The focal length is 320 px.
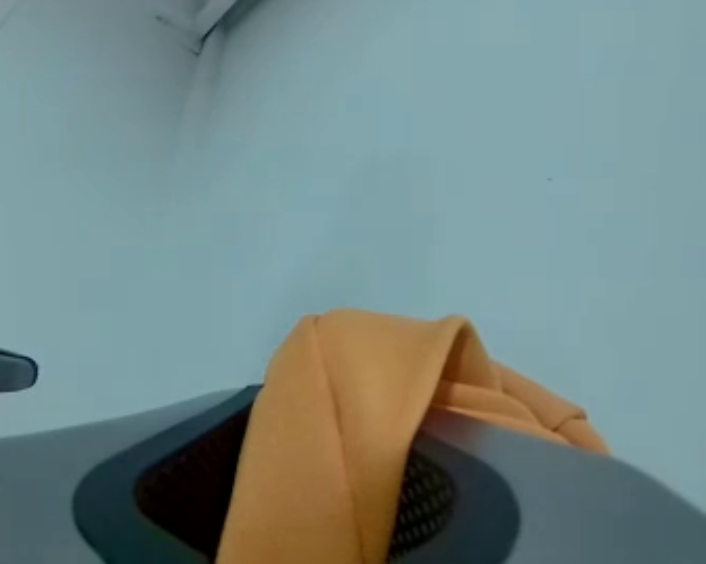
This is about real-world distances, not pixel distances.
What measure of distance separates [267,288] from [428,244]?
41.3 cm

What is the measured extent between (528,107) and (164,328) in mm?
1255

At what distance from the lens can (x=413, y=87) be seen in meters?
0.599

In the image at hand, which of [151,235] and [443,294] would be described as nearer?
[443,294]

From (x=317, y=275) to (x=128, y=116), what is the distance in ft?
3.575

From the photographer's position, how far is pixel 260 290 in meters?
0.776

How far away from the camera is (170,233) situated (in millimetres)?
1106

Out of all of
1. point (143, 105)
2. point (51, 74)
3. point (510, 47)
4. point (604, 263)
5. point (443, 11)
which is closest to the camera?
point (604, 263)

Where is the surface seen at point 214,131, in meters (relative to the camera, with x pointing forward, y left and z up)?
(1.092, 0.544, 0.596)

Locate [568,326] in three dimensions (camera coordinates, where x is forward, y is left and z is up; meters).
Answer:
(0.408, -0.299, -0.066)

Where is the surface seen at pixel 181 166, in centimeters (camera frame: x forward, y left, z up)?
(111.5, 69.5, 46.1)

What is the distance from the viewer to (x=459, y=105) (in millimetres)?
537

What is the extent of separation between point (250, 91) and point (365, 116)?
60.4cm

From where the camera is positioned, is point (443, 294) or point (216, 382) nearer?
point (443, 294)

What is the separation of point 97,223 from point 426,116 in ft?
3.642

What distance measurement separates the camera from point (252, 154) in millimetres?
901

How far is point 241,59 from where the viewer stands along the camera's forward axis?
42.77 inches

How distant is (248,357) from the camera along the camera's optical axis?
2.509 feet

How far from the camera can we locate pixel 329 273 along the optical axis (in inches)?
26.01

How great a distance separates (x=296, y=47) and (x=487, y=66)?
0.681 m

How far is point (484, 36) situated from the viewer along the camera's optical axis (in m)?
0.512

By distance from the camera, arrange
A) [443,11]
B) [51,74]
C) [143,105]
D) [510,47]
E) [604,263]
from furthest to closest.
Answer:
[143,105]
[51,74]
[443,11]
[510,47]
[604,263]

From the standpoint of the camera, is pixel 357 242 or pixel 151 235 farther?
pixel 151 235
